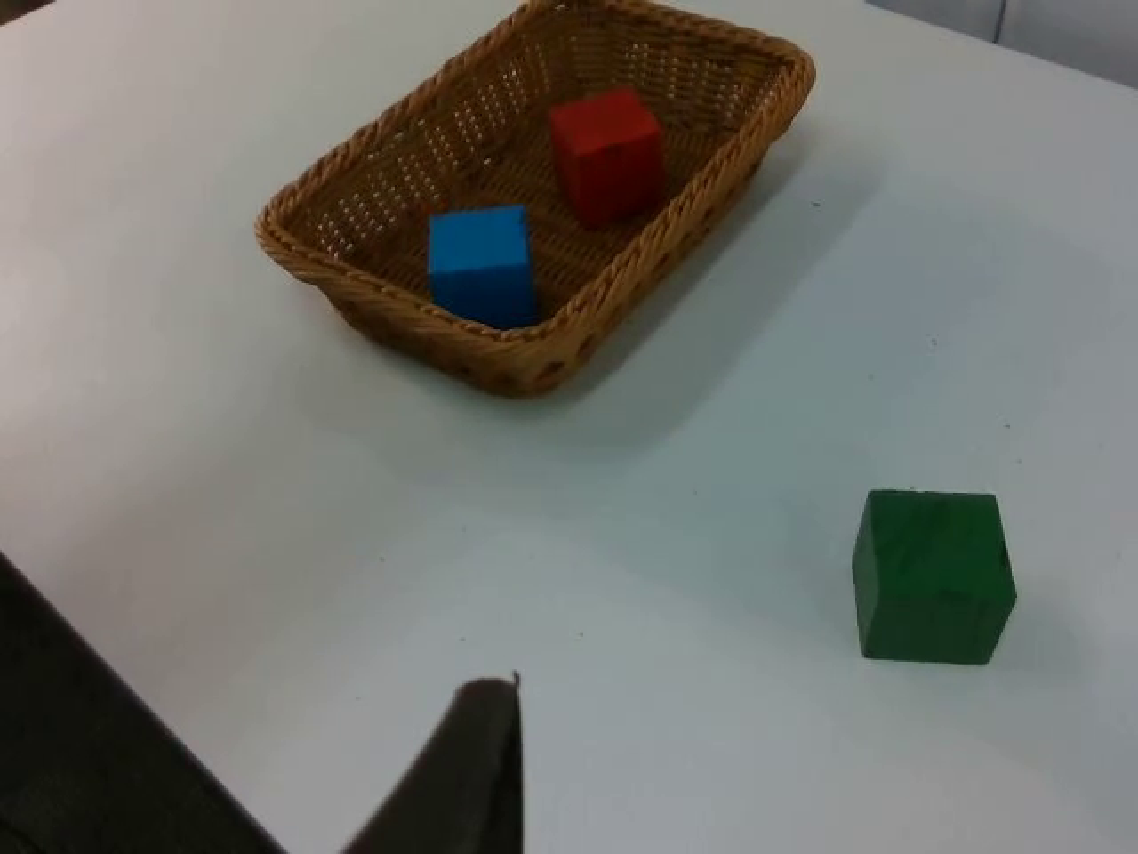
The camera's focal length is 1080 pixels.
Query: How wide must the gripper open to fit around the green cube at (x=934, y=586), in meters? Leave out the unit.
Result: 0.063
